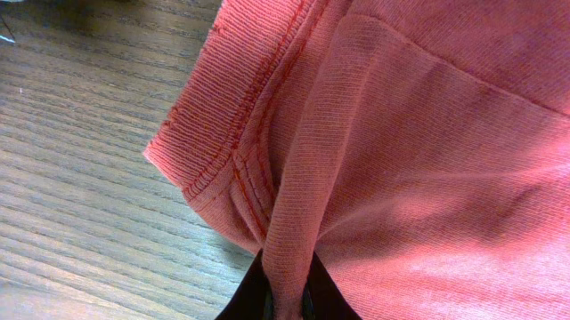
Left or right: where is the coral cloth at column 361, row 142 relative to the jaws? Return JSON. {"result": "right"}
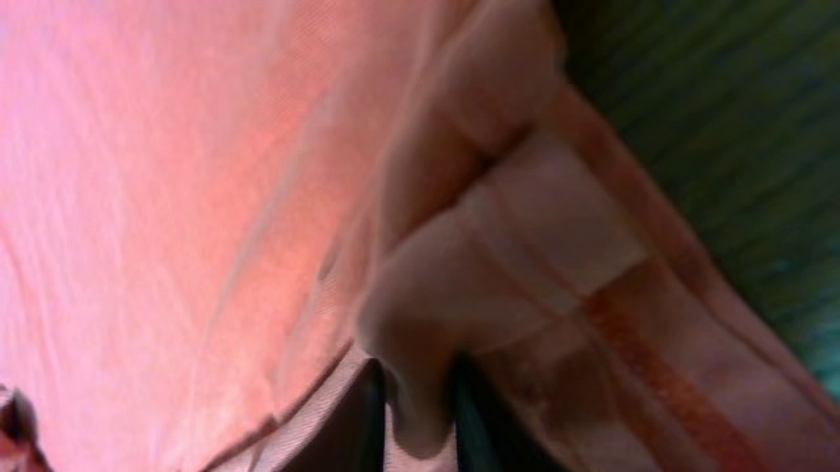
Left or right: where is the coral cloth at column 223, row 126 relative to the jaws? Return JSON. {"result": "left"}
